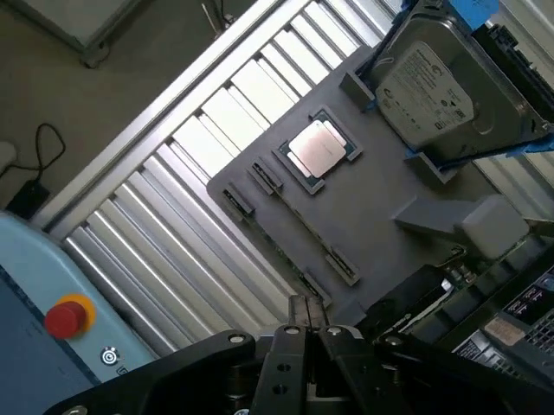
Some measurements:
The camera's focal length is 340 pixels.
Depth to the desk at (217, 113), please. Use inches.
13.1
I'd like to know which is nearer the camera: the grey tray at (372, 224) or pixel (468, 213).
pixel (468, 213)
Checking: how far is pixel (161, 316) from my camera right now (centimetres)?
34.3
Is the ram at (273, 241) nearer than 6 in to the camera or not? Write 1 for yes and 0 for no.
0
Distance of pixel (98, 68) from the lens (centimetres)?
116.9
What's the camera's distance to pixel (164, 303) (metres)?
0.344
